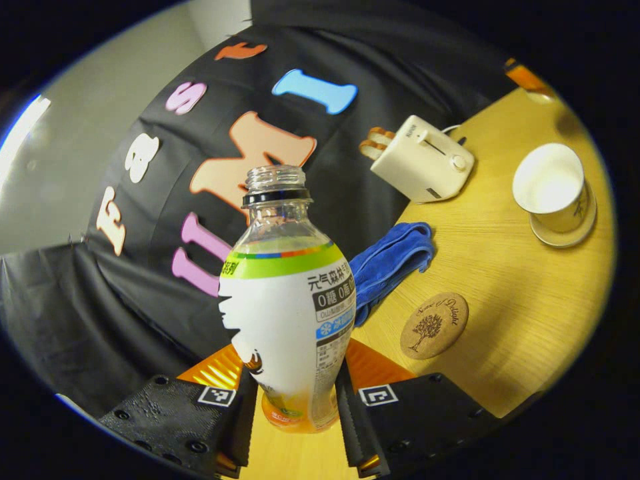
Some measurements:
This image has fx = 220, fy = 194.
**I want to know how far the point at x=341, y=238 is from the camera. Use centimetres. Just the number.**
71.1

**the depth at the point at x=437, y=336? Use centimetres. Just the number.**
16.9

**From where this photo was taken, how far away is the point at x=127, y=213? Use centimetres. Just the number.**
64.0

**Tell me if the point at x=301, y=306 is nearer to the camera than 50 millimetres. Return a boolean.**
False

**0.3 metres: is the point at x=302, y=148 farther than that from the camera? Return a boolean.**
True

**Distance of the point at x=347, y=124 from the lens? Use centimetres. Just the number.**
60.5

